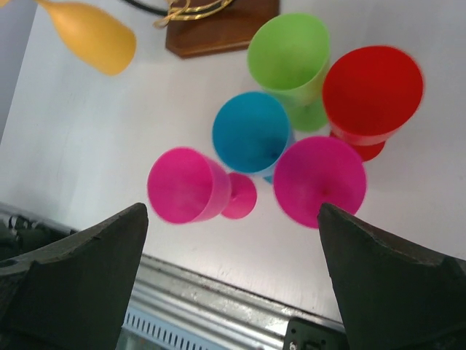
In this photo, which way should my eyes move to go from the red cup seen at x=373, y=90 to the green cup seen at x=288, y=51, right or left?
Left.

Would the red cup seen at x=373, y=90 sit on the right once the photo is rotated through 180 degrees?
No.

